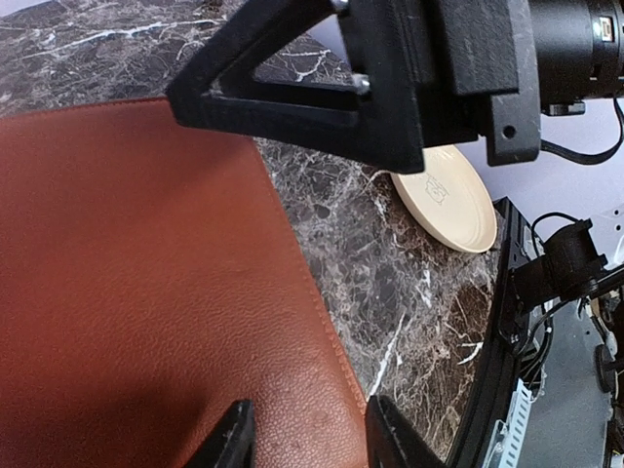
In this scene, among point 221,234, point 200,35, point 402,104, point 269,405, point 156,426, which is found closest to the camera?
point 402,104

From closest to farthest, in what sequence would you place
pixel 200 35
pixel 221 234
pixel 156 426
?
1. pixel 156 426
2. pixel 221 234
3. pixel 200 35

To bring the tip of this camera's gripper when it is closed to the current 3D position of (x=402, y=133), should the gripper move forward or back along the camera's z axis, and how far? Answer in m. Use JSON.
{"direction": "back", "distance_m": 0.017}

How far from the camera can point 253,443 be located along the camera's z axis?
8.7cm

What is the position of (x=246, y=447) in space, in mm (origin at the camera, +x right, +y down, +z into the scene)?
(-15, 54, 74)

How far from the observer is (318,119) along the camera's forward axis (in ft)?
0.278

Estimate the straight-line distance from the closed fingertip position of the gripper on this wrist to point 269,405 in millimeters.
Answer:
40

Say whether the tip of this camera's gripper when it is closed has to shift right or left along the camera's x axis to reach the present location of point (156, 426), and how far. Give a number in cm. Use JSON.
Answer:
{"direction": "left", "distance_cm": 5.7}

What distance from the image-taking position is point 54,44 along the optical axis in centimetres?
25.5

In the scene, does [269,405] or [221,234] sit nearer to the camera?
[269,405]

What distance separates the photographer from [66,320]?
104 mm

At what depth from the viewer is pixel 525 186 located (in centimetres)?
52.4

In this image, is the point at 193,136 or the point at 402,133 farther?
the point at 193,136

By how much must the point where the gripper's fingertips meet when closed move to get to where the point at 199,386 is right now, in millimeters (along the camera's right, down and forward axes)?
(-43, 5, 25)

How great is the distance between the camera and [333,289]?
10.96 inches

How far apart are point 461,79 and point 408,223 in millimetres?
312

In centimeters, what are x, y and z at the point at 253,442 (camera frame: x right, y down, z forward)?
(-1.5, 6.2, 8.6)

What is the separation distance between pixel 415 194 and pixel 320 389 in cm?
30.6

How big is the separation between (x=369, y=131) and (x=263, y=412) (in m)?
0.112

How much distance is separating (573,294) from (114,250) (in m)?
0.442

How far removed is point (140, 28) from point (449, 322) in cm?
49.6

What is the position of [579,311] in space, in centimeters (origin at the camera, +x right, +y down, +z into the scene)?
(57.2, 15.8, 51.7)

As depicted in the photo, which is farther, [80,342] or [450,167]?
[450,167]

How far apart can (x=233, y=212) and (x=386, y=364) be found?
0.193 meters

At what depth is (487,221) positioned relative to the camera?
1.387 feet

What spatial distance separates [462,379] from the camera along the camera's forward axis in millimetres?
297

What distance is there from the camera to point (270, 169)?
309 mm
